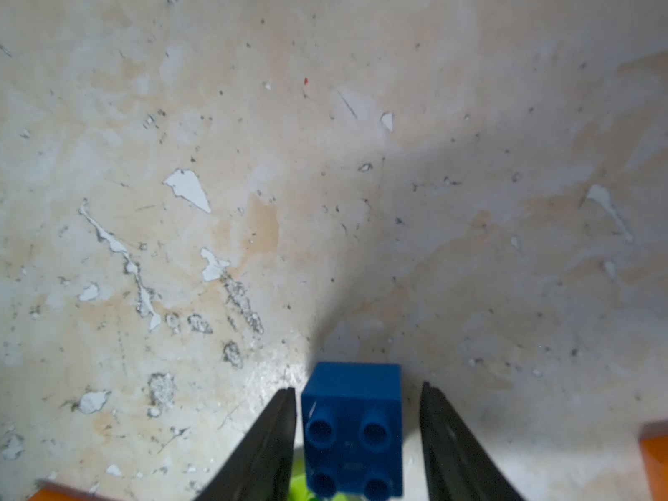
Prompt: For this image, determine the depth of the spot at (495,348). (Unit: mm)
Response: Roughly 94 millimetres.

Prompt: From the camera, how far is the spot at (366,114) in mm?
Response: Roughly 92 millimetres.

Prompt: Can you tell if the spot at (96,467) is more than 70 millimetres away from the camera? Return a boolean.
Response: True

